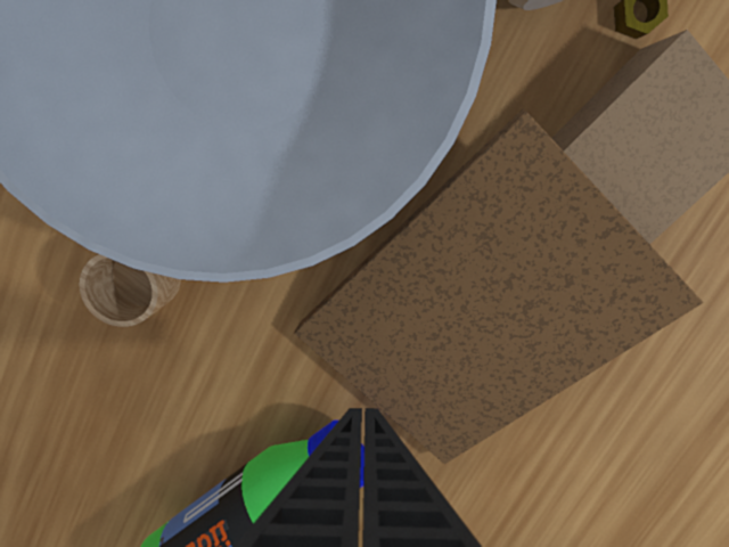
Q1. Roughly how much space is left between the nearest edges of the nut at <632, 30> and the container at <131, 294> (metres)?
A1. 0.208

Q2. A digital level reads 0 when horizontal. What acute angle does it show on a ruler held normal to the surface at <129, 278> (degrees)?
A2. 90

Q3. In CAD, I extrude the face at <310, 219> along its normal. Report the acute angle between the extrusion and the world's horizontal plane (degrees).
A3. 38

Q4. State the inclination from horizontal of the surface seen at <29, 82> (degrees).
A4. 51

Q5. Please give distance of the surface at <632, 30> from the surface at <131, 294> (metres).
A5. 0.234

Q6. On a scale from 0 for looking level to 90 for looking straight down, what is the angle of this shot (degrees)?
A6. 77

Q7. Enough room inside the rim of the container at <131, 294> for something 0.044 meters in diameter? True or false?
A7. False.

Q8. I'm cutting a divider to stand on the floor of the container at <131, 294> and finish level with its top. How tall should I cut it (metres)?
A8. 0.021

